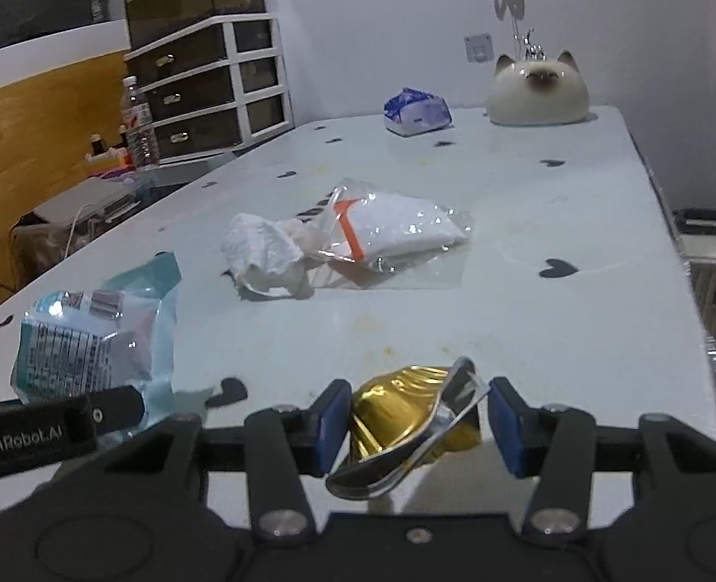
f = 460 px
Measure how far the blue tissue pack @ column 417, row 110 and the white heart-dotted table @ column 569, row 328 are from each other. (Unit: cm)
57 cm

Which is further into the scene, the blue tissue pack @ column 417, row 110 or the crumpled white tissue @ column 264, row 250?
the blue tissue pack

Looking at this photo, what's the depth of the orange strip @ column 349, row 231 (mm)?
325 mm

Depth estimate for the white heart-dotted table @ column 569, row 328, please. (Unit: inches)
9 in

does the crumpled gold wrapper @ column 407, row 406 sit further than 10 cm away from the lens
yes

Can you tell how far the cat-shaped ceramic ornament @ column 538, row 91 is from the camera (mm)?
630 mm

